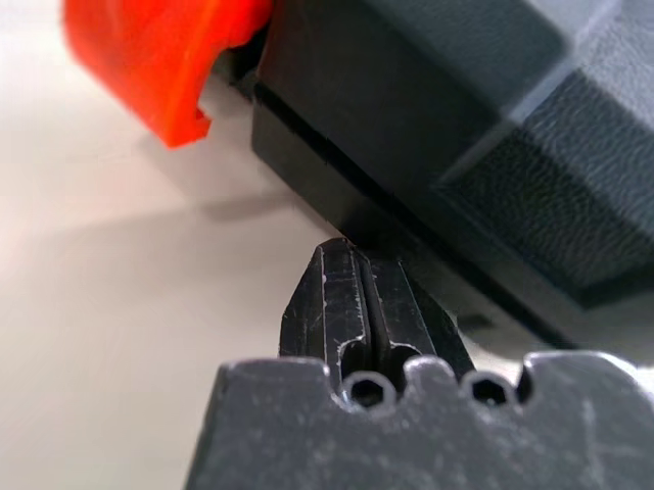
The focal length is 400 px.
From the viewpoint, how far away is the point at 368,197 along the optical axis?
7.9 centimetres

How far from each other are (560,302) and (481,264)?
1.4cm

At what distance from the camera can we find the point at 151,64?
6.7cm

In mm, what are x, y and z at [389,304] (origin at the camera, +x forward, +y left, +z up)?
(66, -11, -10)

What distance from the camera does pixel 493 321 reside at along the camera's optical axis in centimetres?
7.8

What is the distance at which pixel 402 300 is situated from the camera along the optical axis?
6.7 cm

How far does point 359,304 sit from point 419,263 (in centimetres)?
2.0

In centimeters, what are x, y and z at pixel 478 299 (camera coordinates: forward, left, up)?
(7.6, -2.9, -1.1)

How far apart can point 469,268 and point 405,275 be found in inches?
0.56

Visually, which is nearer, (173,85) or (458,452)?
(458,452)

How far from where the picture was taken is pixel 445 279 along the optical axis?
0.257 feet

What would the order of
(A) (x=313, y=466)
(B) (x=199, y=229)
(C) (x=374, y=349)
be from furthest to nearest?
(B) (x=199, y=229) > (C) (x=374, y=349) > (A) (x=313, y=466)

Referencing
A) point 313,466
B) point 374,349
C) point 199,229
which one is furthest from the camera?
point 199,229

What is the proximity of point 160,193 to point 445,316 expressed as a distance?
0.264 ft

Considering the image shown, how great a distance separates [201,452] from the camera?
4.2 centimetres

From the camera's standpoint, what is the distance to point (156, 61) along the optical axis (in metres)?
0.066

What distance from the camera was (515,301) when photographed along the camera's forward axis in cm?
7.4

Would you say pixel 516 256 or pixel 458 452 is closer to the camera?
pixel 458 452

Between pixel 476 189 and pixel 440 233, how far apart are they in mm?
13

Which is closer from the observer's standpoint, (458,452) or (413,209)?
(458,452)

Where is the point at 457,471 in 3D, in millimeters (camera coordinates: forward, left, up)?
(41, -14, -23)

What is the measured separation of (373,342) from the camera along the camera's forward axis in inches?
2.52
